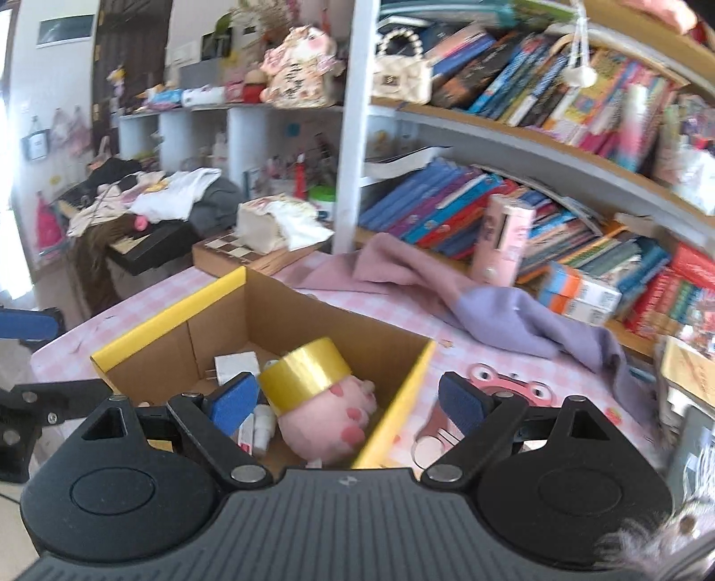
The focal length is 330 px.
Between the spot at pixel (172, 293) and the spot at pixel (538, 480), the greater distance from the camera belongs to the spot at pixel (172, 293).
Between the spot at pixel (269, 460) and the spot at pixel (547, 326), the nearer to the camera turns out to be the spot at pixel (269, 460).
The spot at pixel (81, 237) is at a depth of 67.0 cm.
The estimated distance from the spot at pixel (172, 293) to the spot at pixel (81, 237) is 44.9 cm.
